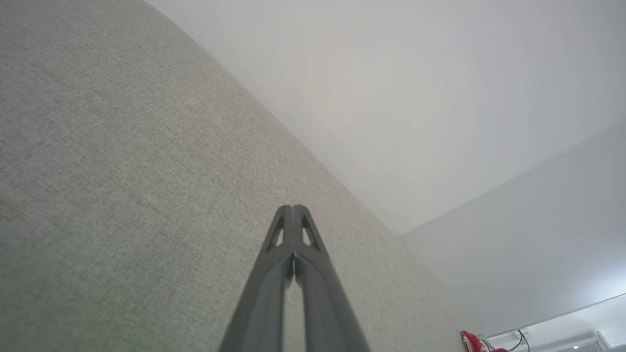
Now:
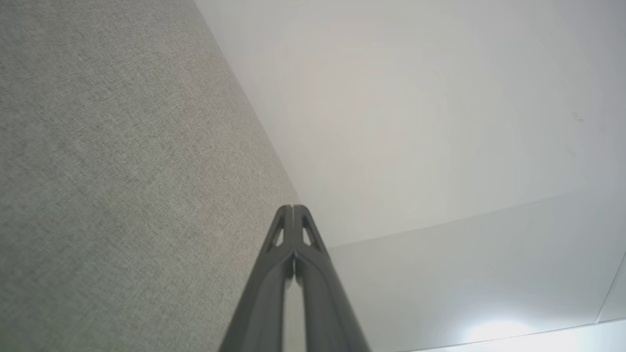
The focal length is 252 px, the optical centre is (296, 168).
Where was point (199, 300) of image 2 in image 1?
hidden
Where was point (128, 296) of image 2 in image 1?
[217, 309]
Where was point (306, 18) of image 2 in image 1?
[305, 23]
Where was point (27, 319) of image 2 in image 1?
[144, 340]
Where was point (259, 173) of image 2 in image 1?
[304, 179]
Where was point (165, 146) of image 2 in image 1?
[213, 179]
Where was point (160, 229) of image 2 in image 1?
[228, 249]
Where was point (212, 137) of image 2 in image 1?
[251, 159]
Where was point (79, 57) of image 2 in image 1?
[129, 129]
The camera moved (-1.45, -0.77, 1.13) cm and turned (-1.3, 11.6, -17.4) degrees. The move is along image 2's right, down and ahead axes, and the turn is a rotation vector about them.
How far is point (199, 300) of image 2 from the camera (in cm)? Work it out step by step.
Match in image 1: hidden, so can't triangulate
Estimated depth ~ 18.4 cm
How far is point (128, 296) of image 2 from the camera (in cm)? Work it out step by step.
Match in image 1: (217, 309)
Lens distortion: small
Corrected for the turn = (217, 309) rotated by (1.3, -11.6, 17.4) degrees = (115, 275)
Parallax in y = 275 - 296 = -21 px
Pixels from centre = 275 - 168 = 107 px
Depth = (focal length * move down - pixels from centre * move ahead) / parallax = (252 * (-0.77) - 107 * 1.13) / (-21) = (-194.04 - 120.91) / (-21) = -314.95 / (-21) = 15.0 cm
